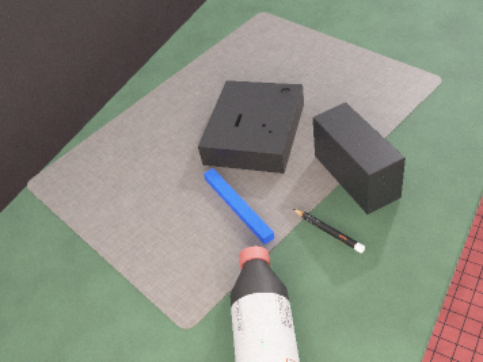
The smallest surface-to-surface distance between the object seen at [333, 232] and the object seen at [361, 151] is 38 mm.
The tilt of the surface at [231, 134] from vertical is 89°.
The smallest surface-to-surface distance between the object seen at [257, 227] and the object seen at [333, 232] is 38 mm.
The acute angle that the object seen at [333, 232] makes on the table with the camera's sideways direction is 42°.
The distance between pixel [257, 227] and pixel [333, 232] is 81 mm.
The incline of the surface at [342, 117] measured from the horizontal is 0°.
